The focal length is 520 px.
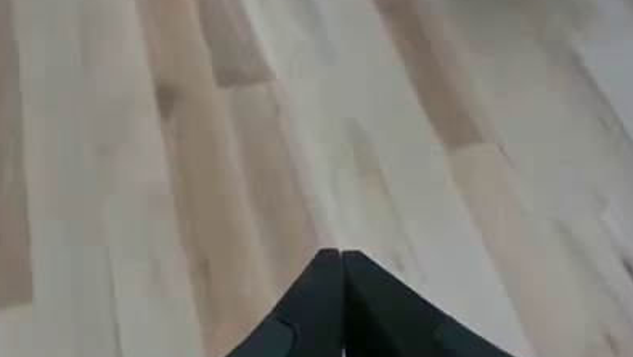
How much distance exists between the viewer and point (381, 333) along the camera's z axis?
73mm

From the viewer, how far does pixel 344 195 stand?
32.8cm

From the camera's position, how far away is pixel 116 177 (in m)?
0.322

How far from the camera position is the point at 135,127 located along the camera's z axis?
1.111 feet

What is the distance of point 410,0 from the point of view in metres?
0.406

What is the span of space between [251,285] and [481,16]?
10.56 inches

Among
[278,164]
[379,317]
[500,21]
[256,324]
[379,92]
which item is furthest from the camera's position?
[500,21]

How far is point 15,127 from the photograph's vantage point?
33.2 centimetres

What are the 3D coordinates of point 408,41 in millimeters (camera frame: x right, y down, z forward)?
(68, -102, 388)

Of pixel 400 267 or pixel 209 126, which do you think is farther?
pixel 209 126

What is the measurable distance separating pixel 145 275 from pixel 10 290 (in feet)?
0.250

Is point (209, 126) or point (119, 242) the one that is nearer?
point (119, 242)

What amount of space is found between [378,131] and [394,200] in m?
0.051

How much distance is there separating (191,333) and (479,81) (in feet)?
0.846

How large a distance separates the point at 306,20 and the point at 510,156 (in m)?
0.176

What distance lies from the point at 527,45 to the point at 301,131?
0.186 m

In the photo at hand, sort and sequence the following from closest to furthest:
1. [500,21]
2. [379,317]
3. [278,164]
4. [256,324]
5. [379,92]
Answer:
[379,317] < [256,324] < [278,164] < [379,92] < [500,21]

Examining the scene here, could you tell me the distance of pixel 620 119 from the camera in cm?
37.0

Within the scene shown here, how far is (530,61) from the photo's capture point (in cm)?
38.8

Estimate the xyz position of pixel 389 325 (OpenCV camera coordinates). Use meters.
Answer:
(0.010, 0.020, 0.072)

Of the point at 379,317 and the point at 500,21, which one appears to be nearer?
the point at 379,317

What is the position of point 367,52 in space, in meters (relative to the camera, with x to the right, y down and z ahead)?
(0.036, -0.091, 0.380)

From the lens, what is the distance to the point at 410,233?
0.320 metres
